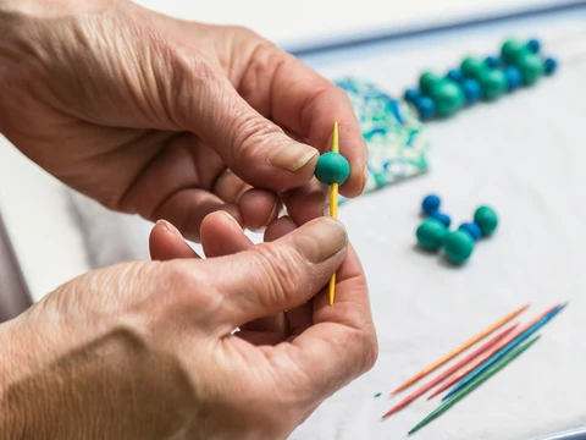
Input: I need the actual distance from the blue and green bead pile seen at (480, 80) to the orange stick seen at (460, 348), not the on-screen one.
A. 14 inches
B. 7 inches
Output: B
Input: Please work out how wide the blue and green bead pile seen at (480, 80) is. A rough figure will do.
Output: 1 inch
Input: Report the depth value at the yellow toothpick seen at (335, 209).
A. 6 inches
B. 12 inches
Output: B
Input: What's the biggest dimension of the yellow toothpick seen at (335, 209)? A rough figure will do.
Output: 2 inches
